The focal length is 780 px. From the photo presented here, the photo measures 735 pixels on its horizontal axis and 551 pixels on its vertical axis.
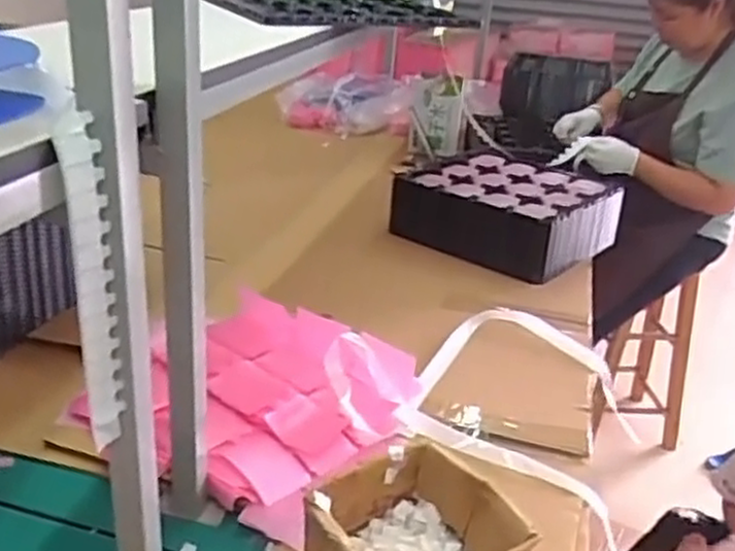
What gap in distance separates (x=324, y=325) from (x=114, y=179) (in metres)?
0.575

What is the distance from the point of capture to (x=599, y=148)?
2017 millimetres

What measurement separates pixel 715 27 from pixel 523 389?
129.0 centimetres

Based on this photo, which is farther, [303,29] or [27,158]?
[303,29]

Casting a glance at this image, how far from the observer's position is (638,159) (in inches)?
78.85

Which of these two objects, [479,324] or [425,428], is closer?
[425,428]

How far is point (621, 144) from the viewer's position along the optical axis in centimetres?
202.8

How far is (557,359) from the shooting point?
1.212 meters

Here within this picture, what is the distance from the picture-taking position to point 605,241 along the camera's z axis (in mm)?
1704

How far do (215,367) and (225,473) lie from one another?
0.196 m

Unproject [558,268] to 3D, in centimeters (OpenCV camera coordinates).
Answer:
(39.7, -1.5, 163.9)

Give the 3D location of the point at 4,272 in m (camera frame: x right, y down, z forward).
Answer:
(-0.525, -0.004, 1.116)

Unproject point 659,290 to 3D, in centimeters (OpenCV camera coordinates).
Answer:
(79.1, 4.2, 214.0)

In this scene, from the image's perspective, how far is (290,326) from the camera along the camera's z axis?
1.114 meters

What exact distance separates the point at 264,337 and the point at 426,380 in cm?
24.4

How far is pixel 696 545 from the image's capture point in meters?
1.833

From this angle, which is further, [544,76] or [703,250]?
[544,76]

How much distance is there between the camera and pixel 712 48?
6.523ft

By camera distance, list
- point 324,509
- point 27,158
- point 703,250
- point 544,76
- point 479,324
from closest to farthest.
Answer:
point 27,158 < point 324,509 < point 479,324 < point 703,250 < point 544,76

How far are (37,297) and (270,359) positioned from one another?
0.376 meters

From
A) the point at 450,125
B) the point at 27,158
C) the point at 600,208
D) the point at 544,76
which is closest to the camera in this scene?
the point at 27,158

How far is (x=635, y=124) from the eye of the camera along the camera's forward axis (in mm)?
2048

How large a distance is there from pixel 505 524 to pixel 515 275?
0.875 meters
